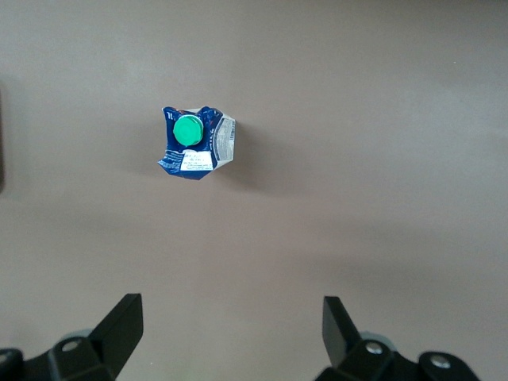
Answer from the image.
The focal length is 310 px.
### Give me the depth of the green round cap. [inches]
13.2

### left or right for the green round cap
left

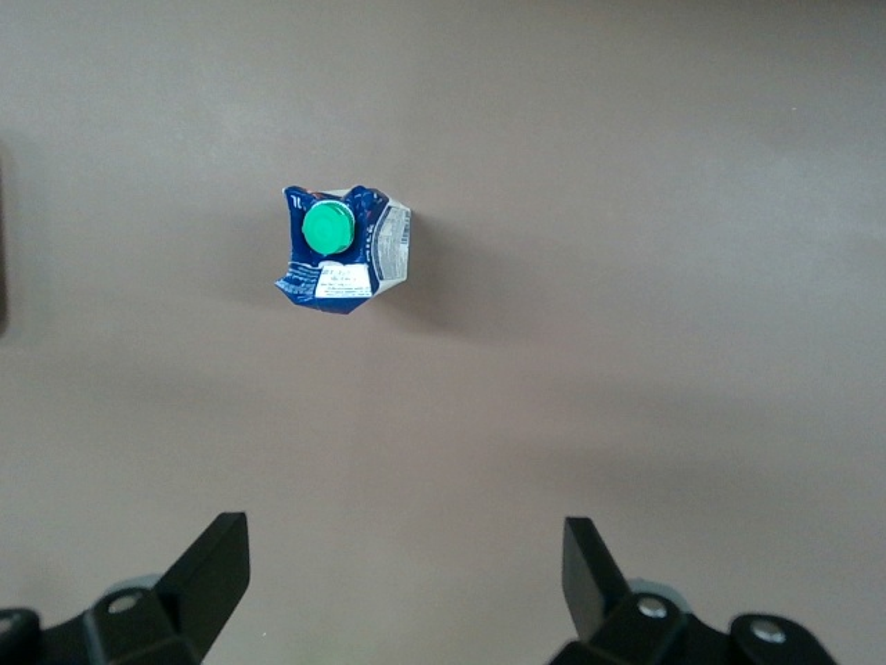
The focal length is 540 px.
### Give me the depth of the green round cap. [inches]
13.1

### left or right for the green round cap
left

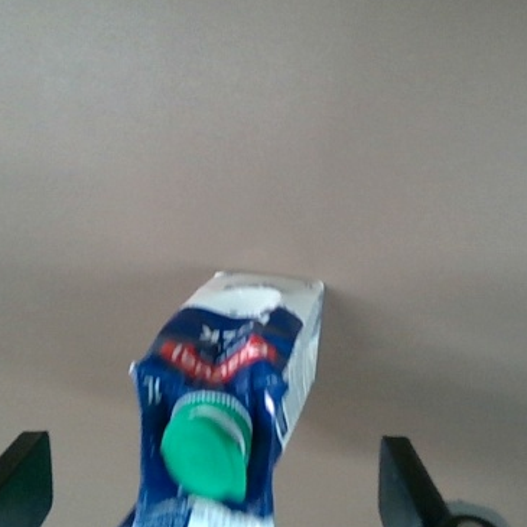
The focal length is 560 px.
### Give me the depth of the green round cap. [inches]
7.4

